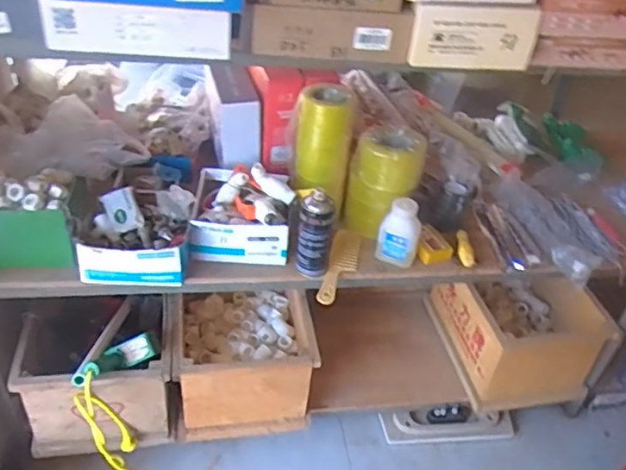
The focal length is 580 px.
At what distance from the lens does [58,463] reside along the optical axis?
137.4 centimetres

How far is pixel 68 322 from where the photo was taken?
1386mm

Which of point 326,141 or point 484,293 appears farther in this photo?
point 484,293

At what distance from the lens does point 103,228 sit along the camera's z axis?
1.13 m

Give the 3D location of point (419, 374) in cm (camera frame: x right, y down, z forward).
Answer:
(31.3, 41.0, 171.7)

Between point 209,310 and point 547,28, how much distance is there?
1074mm

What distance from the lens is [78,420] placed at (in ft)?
4.26

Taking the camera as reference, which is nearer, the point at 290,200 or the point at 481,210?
the point at 290,200

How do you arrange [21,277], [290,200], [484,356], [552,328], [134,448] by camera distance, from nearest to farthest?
1. [21,277]
2. [290,200]
3. [134,448]
4. [484,356]
5. [552,328]

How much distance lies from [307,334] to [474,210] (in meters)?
0.51

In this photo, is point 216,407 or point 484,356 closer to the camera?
point 216,407

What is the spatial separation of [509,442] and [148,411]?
38.22 inches

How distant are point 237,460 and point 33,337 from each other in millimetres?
568

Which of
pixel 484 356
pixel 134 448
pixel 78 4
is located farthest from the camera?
pixel 484 356

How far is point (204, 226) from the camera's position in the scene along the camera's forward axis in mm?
1158

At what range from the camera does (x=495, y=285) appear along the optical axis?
181.5cm

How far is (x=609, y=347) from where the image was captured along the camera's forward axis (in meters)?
1.53

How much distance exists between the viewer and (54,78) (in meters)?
1.44

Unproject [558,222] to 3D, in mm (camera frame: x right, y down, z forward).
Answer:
(585, -31, 1391)

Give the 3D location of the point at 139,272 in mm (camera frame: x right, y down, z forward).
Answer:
(-330, 70, 1111)

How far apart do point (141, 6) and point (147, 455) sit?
1036mm

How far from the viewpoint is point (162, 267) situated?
1.12 metres

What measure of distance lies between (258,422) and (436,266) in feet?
1.87
